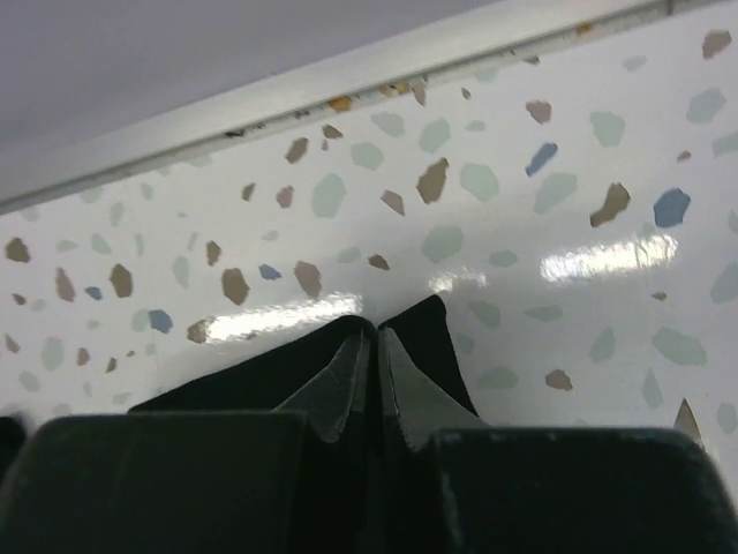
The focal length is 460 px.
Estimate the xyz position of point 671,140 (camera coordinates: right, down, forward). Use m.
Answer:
(0.116, -0.057, 0.177)

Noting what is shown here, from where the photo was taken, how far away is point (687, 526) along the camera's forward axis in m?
0.029

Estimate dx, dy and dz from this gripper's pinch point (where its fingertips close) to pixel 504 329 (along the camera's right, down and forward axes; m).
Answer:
(0.056, 0.002, 0.046)

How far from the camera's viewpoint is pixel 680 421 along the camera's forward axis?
0.589 feet

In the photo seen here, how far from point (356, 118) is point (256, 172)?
0.185 feet

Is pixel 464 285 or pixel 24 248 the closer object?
pixel 464 285

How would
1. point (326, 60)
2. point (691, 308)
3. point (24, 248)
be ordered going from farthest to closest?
point (24, 248) → point (326, 60) → point (691, 308)

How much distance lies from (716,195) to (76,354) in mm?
323

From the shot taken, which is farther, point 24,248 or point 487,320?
point 24,248

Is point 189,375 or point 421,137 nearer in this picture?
point 421,137

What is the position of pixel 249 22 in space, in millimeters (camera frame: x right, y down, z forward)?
(-60, -122, 209)

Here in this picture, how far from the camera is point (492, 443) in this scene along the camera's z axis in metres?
0.033

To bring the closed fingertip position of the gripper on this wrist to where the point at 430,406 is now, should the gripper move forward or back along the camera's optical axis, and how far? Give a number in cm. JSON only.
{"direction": "back", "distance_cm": 6.6}

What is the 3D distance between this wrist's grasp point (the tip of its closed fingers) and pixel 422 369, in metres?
0.059

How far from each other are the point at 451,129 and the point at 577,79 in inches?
2.13

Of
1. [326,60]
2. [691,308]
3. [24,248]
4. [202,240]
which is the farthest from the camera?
[24,248]

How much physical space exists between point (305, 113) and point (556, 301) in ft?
0.470

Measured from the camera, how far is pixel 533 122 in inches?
7.46

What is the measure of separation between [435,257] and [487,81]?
79 millimetres

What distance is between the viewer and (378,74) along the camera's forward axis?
20.6 centimetres

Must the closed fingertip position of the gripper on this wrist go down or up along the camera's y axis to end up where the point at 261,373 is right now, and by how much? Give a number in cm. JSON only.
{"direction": "down", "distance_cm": 2.6}

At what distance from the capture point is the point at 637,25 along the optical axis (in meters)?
0.179

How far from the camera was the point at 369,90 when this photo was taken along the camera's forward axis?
0.207m

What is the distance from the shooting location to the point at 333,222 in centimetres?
21.4

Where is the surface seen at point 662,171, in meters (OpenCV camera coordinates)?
(0.113, -0.045, 0.178)

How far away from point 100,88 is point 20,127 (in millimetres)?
59

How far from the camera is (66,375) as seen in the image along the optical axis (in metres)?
0.259
